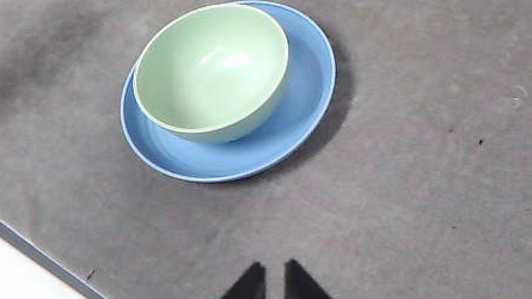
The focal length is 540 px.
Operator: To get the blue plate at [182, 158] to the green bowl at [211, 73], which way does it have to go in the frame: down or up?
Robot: up
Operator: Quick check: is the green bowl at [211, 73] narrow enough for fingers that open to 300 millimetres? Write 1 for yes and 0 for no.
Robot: 1
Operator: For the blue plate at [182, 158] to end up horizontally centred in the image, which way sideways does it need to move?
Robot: right
